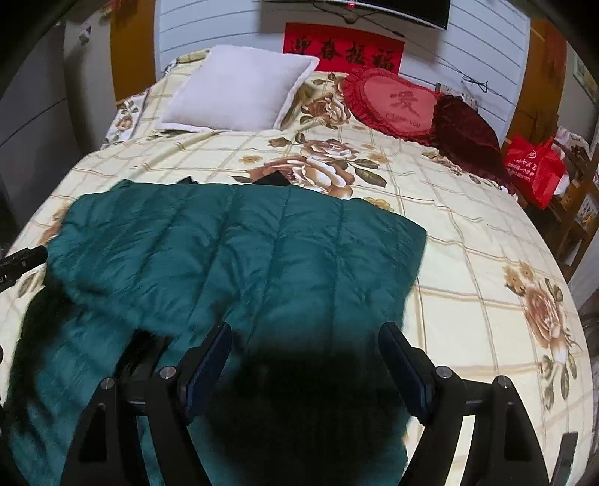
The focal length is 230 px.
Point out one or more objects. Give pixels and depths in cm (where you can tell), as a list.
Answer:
- red bag [535, 168]
- dark red cushion [468, 135]: 67.9 cm

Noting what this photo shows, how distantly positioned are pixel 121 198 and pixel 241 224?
0.528 ft

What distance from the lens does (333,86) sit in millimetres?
699

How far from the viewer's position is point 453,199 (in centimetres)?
38.8

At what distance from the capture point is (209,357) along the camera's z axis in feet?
0.275

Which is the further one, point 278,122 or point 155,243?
point 278,122

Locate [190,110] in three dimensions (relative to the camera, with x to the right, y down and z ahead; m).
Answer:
(-0.330, -0.461, 0.514)

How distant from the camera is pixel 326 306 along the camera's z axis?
6.06 inches

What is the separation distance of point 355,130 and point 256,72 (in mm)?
394

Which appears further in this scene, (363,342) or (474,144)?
(474,144)

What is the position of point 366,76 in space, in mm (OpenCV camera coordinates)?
(261, -755, 664)

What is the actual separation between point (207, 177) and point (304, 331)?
1.126 feet

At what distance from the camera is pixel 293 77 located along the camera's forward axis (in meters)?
0.540

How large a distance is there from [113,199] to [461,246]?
48.0 cm

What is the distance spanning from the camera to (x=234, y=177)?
364 mm

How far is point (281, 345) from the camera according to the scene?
0.454ft

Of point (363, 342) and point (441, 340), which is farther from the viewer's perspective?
point (441, 340)

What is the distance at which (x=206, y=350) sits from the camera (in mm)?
86
